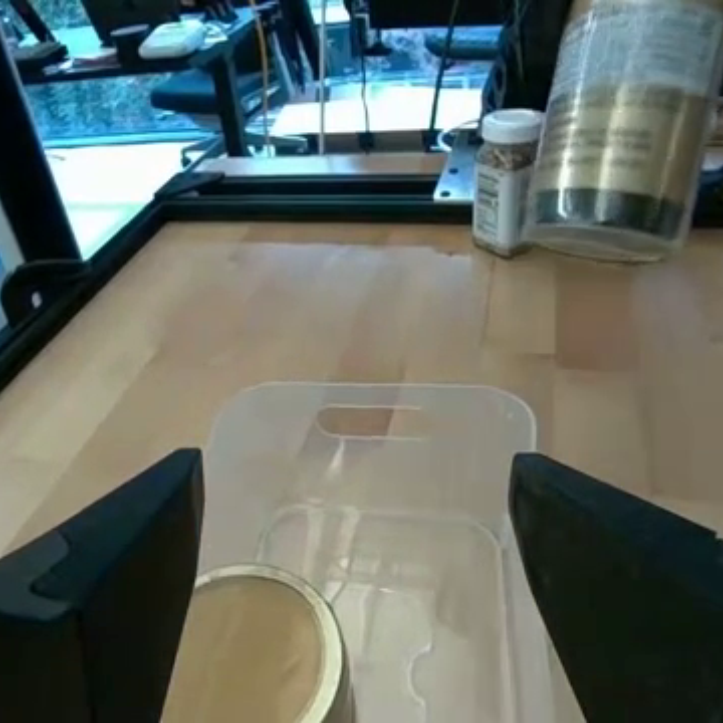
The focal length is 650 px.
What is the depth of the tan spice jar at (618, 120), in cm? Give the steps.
Physical size ≈ 5.8 cm
Endpoints: (546, 104), (707, 140)
Size in the image = sqrt((707 - 546)^2 + (140 - 104)^2) = 165 px
Distance from the camera = focal length * physical size / size in the image = 650 * 5.8 / 165 = 22.8 cm
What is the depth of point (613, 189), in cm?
23.6
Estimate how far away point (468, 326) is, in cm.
46.6
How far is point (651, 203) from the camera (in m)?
0.234
